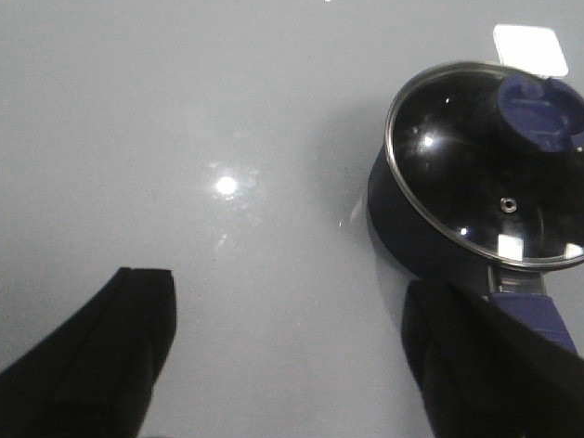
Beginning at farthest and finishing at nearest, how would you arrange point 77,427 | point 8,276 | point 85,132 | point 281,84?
point 281,84
point 85,132
point 8,276
point 77,427

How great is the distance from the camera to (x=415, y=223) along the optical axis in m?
0.314

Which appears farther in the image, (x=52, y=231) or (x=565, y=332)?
(x=52, y=231)

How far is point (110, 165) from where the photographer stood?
1.288 ft

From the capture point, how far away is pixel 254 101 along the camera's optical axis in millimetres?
438

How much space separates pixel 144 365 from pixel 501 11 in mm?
585

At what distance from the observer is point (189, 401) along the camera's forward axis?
0.323 m

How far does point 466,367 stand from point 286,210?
307 millimetres

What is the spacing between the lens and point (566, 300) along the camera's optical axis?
37.7 cm

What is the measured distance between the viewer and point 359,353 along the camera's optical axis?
13.64 inches

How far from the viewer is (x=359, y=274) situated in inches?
14.64

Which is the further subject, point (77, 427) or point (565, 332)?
point (565, 332)

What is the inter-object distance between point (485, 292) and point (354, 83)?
0.790 feet

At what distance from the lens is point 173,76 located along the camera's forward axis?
442mm

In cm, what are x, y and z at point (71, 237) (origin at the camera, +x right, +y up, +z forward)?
(-17.3, -1.4, 36.3)

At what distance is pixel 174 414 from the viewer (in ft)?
1.046

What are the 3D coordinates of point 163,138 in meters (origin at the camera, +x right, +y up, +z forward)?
(-0.115, 0.072, 0.410)

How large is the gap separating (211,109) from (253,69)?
0.220ft

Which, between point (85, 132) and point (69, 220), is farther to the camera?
point (85, 132)

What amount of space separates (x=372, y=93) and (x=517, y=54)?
0.180m

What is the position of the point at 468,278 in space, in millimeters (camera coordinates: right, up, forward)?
(124, -42, 325)

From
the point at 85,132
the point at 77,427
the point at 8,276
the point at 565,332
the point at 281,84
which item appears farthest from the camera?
the point at 281,84

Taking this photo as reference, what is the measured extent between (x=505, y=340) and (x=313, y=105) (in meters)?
0.382
